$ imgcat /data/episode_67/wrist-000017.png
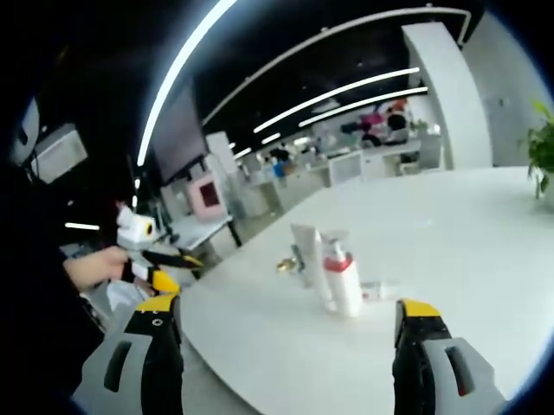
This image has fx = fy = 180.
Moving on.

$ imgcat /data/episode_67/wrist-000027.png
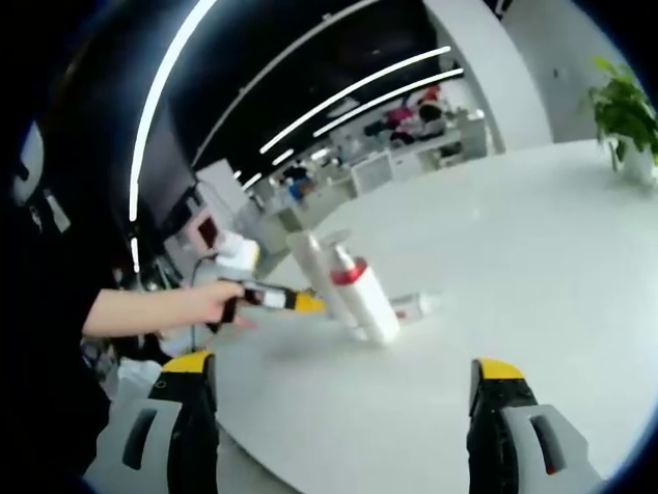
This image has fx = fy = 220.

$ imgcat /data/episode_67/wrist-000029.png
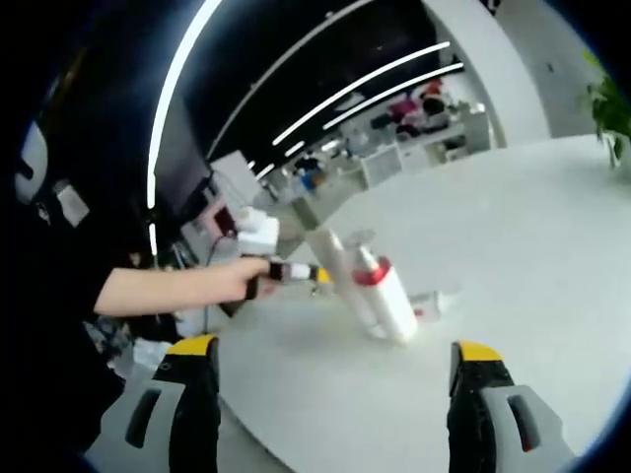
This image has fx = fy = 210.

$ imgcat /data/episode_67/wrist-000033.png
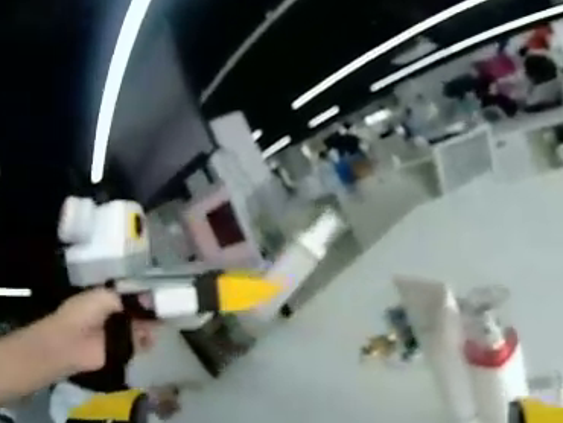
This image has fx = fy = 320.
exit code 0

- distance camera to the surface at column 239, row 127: 5002 mm
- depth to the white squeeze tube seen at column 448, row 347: 211 mm
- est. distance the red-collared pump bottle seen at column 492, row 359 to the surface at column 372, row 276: 595 mm
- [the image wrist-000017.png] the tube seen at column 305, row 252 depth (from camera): 296 mm
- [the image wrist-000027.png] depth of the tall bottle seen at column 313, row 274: 274 mm
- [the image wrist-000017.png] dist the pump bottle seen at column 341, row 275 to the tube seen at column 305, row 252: 71 mm
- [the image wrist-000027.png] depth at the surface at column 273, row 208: 3646 mm
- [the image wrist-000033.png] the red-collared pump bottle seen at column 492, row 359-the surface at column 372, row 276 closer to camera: The red-collared pump bottle seen at column 492, row 359
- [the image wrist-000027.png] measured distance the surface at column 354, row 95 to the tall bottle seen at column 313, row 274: 4818 mm
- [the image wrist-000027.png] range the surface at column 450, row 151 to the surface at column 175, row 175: 2561 mm
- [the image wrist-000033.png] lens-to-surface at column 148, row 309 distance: 233 mm
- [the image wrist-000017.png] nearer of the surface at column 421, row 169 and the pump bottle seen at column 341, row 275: The pump bottle seen at column 341, row 275
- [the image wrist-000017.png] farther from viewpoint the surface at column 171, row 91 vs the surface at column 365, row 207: The surface at column 171, row 91
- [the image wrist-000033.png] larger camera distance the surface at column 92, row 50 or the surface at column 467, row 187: The surface at column 92, row 50
